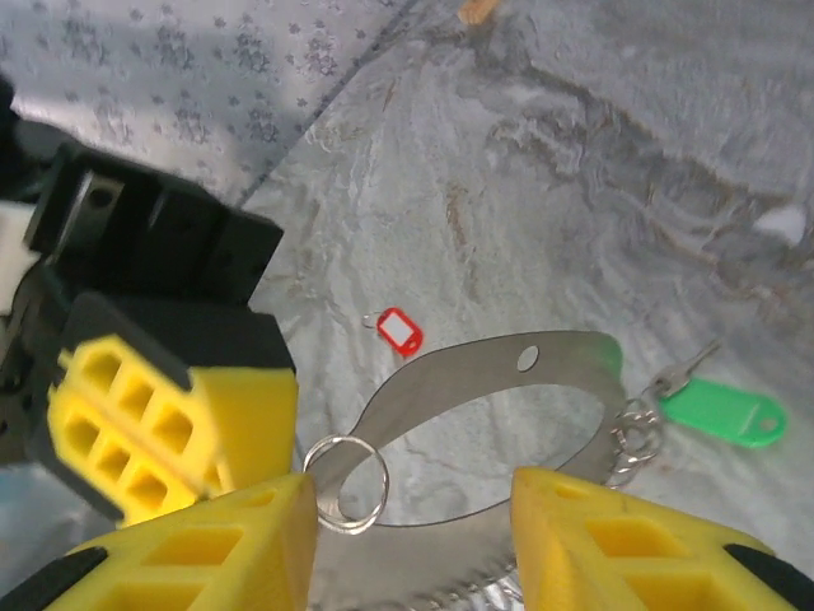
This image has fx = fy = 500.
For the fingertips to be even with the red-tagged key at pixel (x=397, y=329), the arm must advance 24.4 centimeters.
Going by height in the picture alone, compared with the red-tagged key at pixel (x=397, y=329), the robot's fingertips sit lower.
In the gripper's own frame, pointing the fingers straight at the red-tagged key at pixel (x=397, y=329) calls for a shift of 0.8 centimeters left and 9.4 centimeters down.
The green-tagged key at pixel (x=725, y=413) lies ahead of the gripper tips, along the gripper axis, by 9.3 centimeters.
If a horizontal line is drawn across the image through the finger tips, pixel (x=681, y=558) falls below it.
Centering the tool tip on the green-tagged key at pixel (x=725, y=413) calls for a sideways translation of 12.8 centimeters right.
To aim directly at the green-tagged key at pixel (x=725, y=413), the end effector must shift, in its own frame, down.
